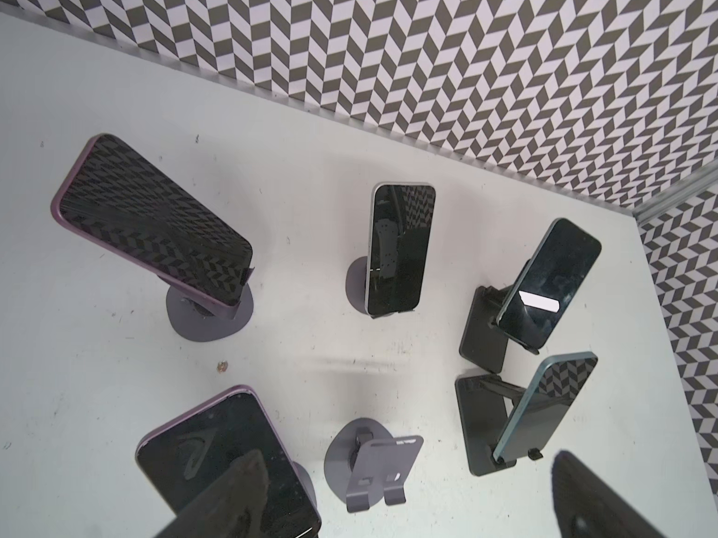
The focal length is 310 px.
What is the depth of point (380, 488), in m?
0.30
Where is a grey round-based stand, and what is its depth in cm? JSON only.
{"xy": [202, 323], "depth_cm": 34.9}
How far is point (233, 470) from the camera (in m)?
0.08
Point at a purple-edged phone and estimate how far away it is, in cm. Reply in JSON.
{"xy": [119, 203], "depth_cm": 22.1}
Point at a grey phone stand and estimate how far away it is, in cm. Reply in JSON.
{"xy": [369, 460], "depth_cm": 27.6}
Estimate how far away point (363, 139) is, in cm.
52.6
